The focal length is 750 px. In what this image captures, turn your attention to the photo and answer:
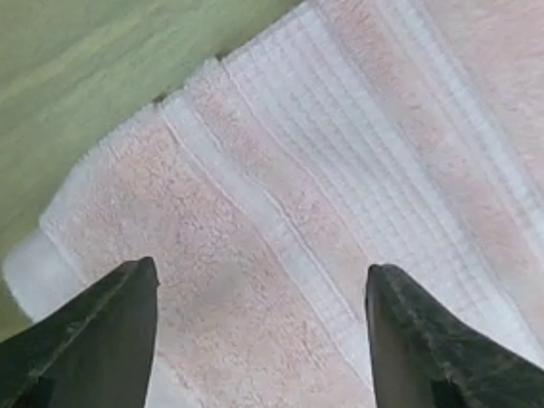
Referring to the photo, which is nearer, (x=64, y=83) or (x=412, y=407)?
(x=412, y=407)

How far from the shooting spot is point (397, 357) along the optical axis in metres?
0.107

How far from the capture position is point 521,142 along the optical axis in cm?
21.4

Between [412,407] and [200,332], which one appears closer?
[412,407]

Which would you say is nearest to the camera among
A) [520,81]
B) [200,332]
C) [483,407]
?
[483,407]

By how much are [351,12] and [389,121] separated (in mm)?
32

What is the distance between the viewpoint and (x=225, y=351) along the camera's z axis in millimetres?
236

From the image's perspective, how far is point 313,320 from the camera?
0.230m

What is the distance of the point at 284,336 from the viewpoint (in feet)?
0.762

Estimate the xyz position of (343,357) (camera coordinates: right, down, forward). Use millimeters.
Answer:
(22, 47, 231)

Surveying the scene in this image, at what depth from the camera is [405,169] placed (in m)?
0.216

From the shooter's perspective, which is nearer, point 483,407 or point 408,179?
point 483,407

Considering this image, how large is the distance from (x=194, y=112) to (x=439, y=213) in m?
0.077

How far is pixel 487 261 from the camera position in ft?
0.737

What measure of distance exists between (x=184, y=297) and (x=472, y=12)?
11.8 cm

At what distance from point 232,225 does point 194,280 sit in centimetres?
2.2

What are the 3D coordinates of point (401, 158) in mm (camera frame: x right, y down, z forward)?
(37, -13, 214)

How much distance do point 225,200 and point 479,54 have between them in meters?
0.083

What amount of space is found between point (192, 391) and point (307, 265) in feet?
0.190

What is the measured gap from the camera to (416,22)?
0.203 meters

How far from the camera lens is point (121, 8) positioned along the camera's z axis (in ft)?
0.700

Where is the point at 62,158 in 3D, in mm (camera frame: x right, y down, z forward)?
(-63, -14, 228)

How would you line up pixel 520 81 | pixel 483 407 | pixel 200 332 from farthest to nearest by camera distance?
pixel 200 332, pixel 520 81, pixel 483 407
